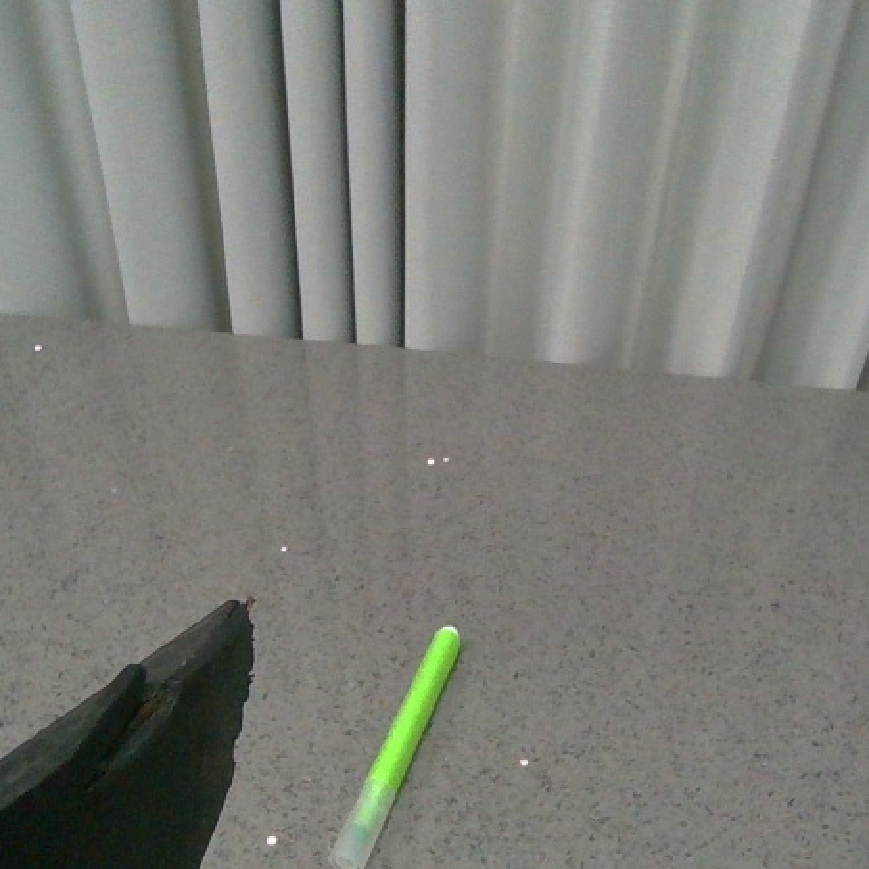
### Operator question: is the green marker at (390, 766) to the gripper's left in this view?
Yes.

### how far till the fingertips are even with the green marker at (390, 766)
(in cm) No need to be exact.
15 cm.

